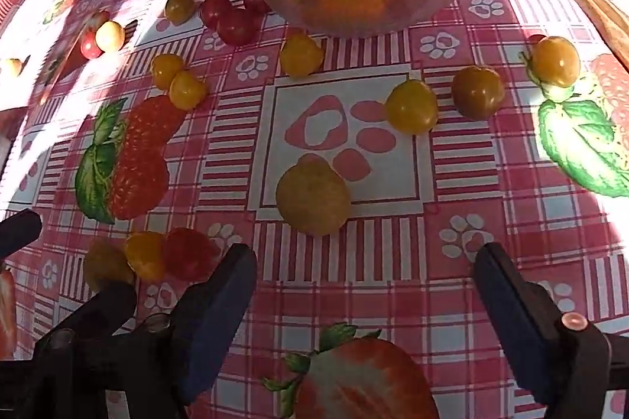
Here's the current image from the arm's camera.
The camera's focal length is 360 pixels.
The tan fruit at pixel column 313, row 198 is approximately 2.7 cm in width.
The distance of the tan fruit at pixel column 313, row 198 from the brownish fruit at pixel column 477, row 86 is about 7.3 cm.
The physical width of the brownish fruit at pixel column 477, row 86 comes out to 2.1 cm.
